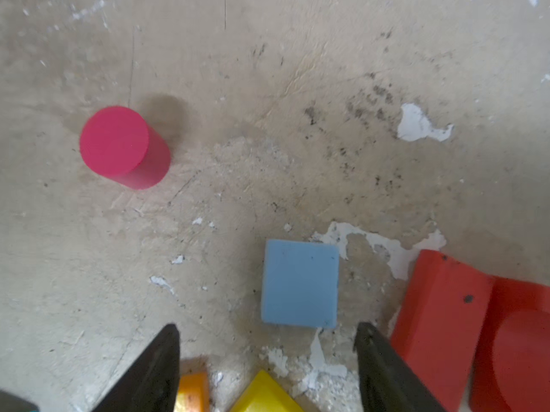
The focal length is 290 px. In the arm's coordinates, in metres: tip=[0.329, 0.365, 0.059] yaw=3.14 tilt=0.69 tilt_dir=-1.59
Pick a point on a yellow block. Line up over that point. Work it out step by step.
Yellow block: pixel (263, 410)
Spot straight below the gripper: (263, 325)
Error right in the picture ≈ 0.000 m
Error up in the picture ≈ -0.035 m
Picture right, in the arm's axes = (cos(yaw), sin(yaw)) = (cos(3.14), sin(3.14)) = (-1.000, 0.002)
Picture up, in the arm's axes = (-sin(yaw), cos(yaw)) = (-0.002, -1.000)
Move = error right × picture right + error up × picture up = 0.000 × (-1.000, 0.002) + (-0.035) × (-0.002, -1.000) = (0.000, 0.035) m
New position = tip + move = (0.329, 0.365) + (0.000, 0.035) = (0.329, 0.400) m
Distance to move = √(0.000² + 0.035²) = 0.035 m
Lined up before the move (within 0.02 m)? 0.035 ≥ 0.02, so no
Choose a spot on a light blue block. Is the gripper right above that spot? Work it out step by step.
Light blue block: pixel (300, 277)
Spot straight below the gripper: (263, 325)
Error right in the picture ≈ 0.015 m
Error up in the picture ≈ 0.017 m
Picture right, in the arm's axes = (cos(yaw), sin(yaw)) = (cos(3.14), sin(3.14)) = (-1.000, 0.002)
Picture up, in the arm's axes = (-sin(yaw), cos(yaw)) = (-0.002, -1.000)
Move = error right × picture right + error up × picture up = 0.015 × (-1.000, 0.002) + 0.017 × (-0.002, -1.000) = (-0.015, -0.017) m
New position = tip + move = (0.329, 0.365) + (-0.015, -0.017) = (0.314, 0.348) m
Distance to move = √((-0.015)² + (-0.017)²) = 0.023 m
Lined up (within 0.02 m)? 0.023 ≥ 0.02, so no
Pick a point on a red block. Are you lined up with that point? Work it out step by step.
Red block: pixel (434, 339)
Spot straight below the gripper: (263, 325)
Error right in the picture ≈ 0.076 m
Error up in the picture ≈ -0.010 m
Picture right, in the arm's axes = (cos(yaw), sin(yaw)) = (cos(3.14), sin(3.14)) = (-1.000, 0.002)
Picture up, in the arm's axes = (-sin(yaw), cos(yaw)) = (-0.002, -1.000)
Move = error right × picture right + error up × picture up = 0.076 × (-1.000, 0.002) + (-0.010) × (-0.002, -1.000) = (-0.076, 0.010) m
New position = tip + move = (0.329, 0.365) + (-0.076, 0.010) = (0.253, 0.375) m
Distance to move = √((-0.076)² + 0.010²) = 0.077 m
Lined up (within 0.02 m)? 0.077 ≥ 0.02, so no
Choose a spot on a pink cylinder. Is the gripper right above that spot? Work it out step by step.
Pink cylinder: pixel (124, 151)
Spot straight below the gripper: (263, 325)
Error right in the picture ≈ -0.058 m
Error up in the picture ≈ 0.066 m
Picture right, in the arm's axes = (cos(yaw), sin(yaw)) = (cos(3.14), sin(3.14)) = (-1.000, 0.002)
Picture up, in the arm's axes = (-sin(yaw), cos(yaw)) = (-0.002, -1.000)
Move = error right × picture right + error up × picture up = -0.058 × (-1.000, 0.002) + 0.066 × (-0.002, -1.000) = (0.058, -0.066) m
New position = tip + move = (0.329, 0.365) + (0.058, -0.066) = (0.387, 0.299) m
Distance to move = √(0.058² + (-0.066)²) = 0.088 m
Lined up (within 0.02 m)? 0.088 ≥ 0.02, so no
